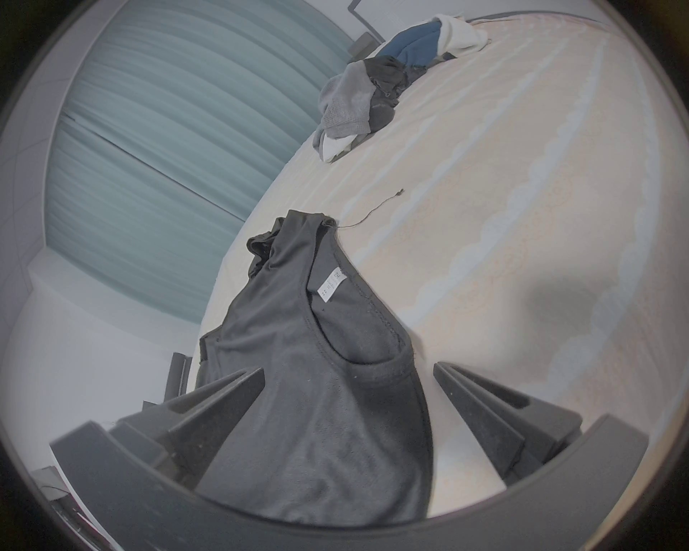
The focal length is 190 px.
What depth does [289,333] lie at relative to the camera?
191 millimetres

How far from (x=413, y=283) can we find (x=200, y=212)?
1.792m

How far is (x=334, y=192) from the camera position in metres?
0.264

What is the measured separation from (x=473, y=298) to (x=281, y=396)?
6.96 inches

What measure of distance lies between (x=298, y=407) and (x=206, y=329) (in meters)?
0.773

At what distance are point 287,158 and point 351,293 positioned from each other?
1.499 m

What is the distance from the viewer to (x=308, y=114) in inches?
42.79

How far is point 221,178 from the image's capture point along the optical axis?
118.2 cm

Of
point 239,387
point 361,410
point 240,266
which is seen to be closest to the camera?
point 239,387

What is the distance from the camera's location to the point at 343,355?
13.3cm

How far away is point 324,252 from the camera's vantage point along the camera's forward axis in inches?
7.99

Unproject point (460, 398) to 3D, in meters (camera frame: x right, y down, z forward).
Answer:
(0.049, 0.051, 0.061)

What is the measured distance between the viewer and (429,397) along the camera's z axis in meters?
0.082

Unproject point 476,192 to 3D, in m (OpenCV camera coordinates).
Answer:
(0.093, -0.059, 0.106)

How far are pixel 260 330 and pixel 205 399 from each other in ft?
0.666

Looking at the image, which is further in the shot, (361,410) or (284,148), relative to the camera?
(284,148)

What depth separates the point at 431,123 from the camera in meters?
0.171

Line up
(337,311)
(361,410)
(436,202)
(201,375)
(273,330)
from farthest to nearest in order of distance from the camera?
(201,375), (273,330), (337,311), (436,202), (361,410)

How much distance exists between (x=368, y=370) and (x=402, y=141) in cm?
25.2

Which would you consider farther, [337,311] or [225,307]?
[225,307]

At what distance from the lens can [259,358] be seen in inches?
8.27

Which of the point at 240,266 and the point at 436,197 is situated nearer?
the point at 436,197

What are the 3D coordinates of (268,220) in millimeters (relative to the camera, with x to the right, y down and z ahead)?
(-225, -167, 528)
